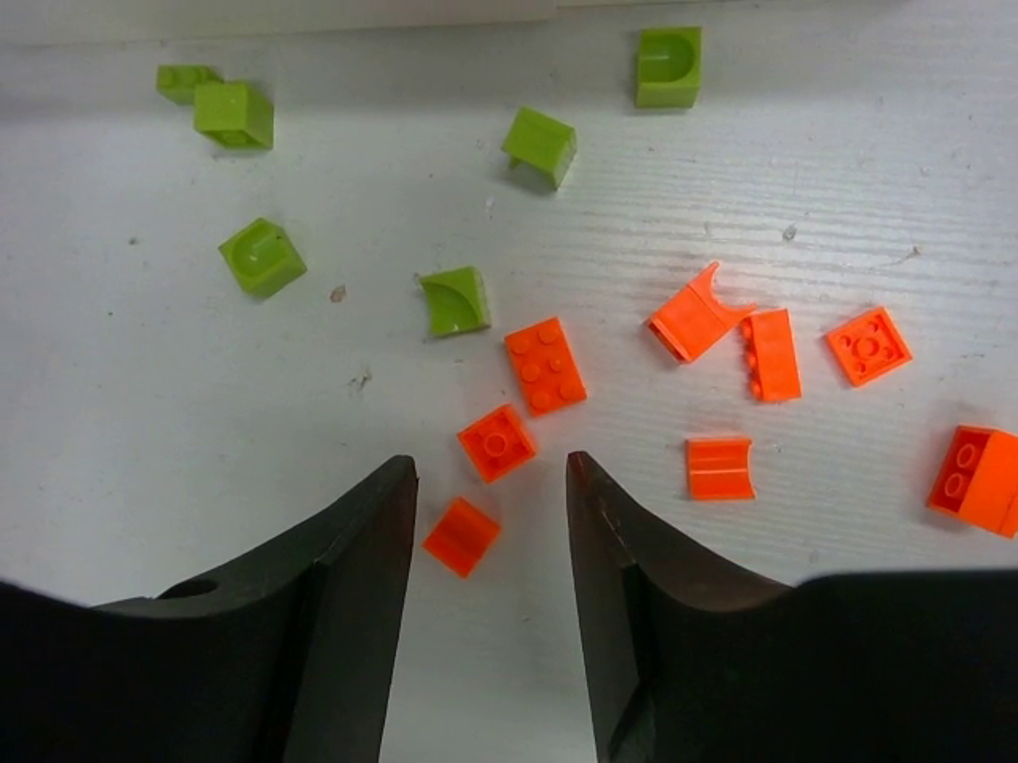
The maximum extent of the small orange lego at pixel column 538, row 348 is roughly 2.3 cm.
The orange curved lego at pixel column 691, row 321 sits 15.9 cm from the camera.
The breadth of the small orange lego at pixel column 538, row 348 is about 1.6 cm.
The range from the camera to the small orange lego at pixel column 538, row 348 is 17.4 cm.
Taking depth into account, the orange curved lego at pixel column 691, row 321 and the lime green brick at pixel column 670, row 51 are 7.2 cm apart.
